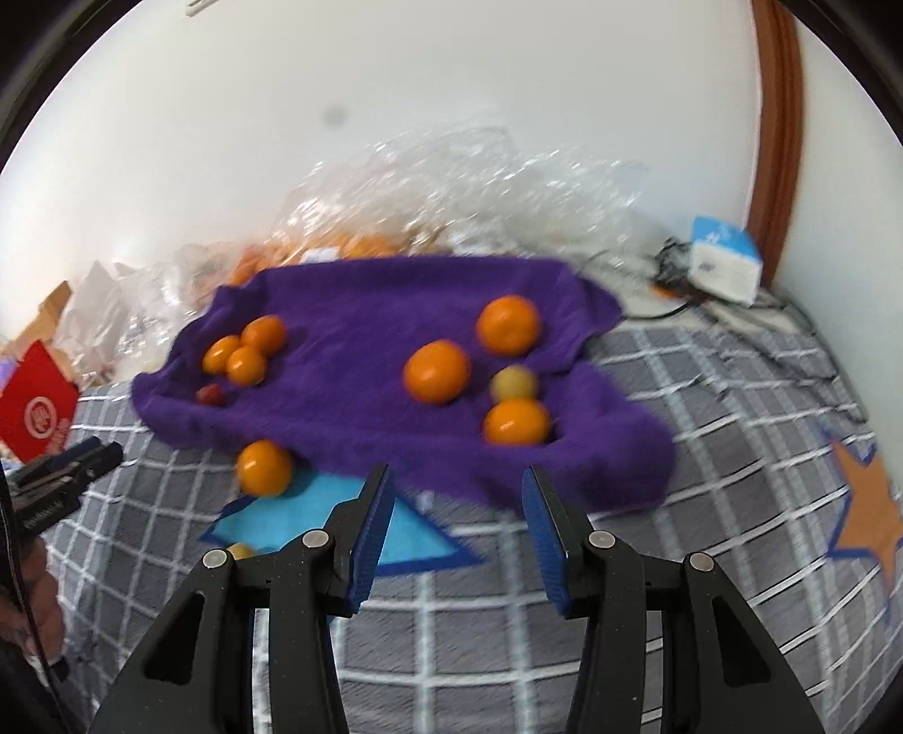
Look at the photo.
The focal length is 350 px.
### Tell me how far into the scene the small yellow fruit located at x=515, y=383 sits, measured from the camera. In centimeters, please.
About 20.4cm from the camera.

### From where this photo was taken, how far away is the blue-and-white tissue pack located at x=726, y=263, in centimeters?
That's 28.2cm.

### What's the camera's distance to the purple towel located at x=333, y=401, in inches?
Maybe 9.1in.

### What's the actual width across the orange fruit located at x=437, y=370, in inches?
About 1.7in, judging by the image.

